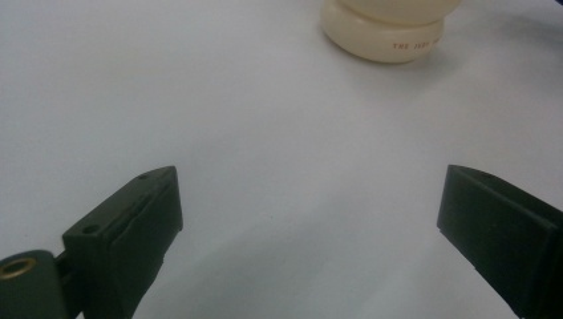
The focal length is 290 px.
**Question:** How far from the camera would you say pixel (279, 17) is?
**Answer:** 0.263 meters

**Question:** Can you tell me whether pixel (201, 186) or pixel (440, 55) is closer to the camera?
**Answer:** pixel (201, 186)

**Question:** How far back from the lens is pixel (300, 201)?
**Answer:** 0.152 meters

